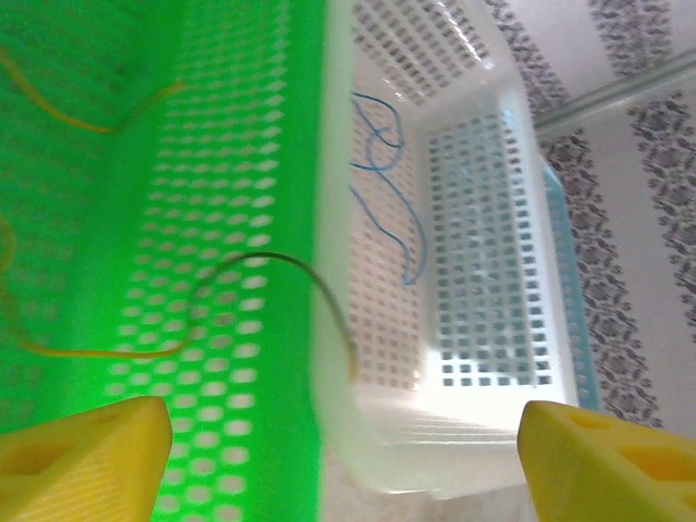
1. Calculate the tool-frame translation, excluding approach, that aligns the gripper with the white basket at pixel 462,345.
Right by 9.5 cm / down by 13.6 cm.
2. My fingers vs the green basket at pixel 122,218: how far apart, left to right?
Left by 9.4 cm.
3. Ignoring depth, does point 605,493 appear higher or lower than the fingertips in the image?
Lower.
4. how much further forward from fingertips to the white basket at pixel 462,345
21.0 cm.
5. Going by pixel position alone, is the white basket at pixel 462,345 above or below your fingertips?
Above.
